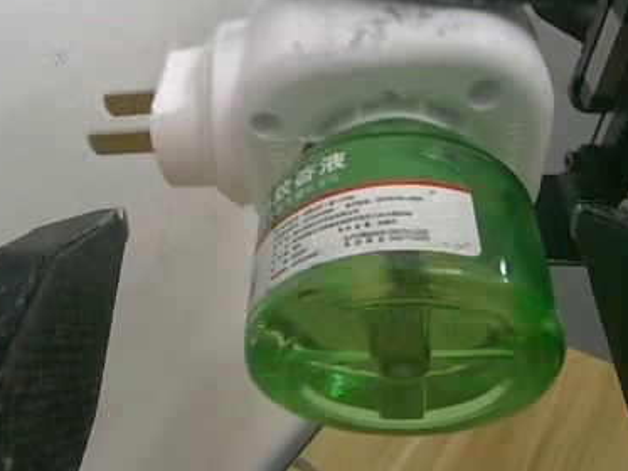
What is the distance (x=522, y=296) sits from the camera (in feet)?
0.291

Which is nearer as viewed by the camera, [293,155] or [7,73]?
[293,155]

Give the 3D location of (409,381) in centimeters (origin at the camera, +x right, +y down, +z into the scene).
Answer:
(1.3, 2.0, 9.6)

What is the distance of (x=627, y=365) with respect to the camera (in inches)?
3.50

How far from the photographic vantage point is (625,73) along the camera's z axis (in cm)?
11.9

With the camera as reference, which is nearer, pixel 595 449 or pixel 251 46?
pixel 251 46

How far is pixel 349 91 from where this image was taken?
3.81 inches

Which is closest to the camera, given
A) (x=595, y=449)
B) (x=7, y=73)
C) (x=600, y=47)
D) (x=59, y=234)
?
(x=59, y=234)

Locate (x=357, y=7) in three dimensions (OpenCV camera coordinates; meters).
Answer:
(0.007, -0.034, 0.097)

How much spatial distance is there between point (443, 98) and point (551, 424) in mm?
401

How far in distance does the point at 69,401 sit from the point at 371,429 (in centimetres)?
4.6

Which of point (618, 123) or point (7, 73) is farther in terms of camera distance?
point (7, 73)

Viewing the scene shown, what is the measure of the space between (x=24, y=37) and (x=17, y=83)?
0.016 m

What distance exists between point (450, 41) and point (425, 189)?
2.2cm

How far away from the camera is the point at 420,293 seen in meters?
0.085

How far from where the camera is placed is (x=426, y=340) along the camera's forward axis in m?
0.091

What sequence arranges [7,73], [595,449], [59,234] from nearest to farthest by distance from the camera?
[59,234] → [7,73] → [595,449]

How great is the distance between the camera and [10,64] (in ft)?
0.713

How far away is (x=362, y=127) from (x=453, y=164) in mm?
15

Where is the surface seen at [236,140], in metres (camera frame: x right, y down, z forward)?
(-0.012, -0.015, 0.106)

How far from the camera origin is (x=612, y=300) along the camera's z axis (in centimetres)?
9.0

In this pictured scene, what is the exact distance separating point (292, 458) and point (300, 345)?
0.365m

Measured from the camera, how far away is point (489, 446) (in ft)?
1.404
